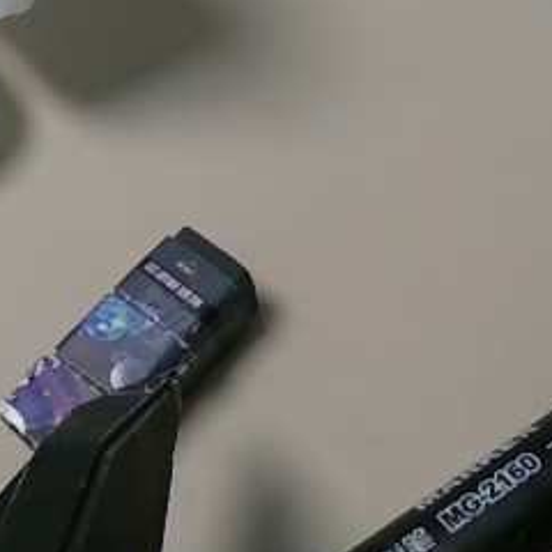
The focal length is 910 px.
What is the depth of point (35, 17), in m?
0.18
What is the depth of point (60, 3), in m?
0.19
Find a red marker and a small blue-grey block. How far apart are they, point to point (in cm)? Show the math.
Red marker: at (433, 546), depth ≈ 12.8 cm
Small blue-grey block: at (125, 339), depth ≈ 14.2 cm
Offset in the image plane ≈ 5.6 cm
Depth offset = 14.2 - 12.8 = 1.4 cm
Straight-line distance = sqrt(offset in the image plane^2 + depth offset^2) = sqrt(5.6^2 + 1.4^2) = 5.8 cm
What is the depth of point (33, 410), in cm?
13.7
